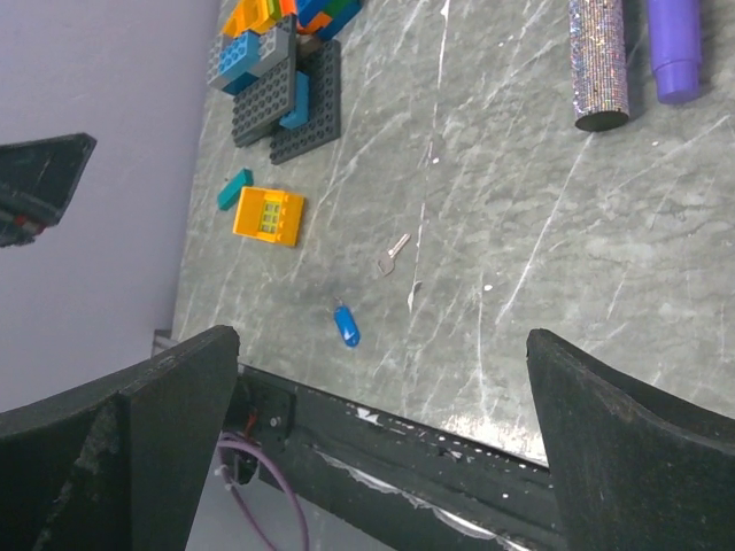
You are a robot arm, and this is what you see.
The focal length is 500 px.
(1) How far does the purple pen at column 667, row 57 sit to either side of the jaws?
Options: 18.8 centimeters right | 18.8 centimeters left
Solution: 18.8 centimeters right
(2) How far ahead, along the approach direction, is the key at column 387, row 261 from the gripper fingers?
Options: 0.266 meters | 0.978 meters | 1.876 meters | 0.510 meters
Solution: 0.266 meters
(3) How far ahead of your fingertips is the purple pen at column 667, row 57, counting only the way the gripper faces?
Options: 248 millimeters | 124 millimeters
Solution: 248 millimeters
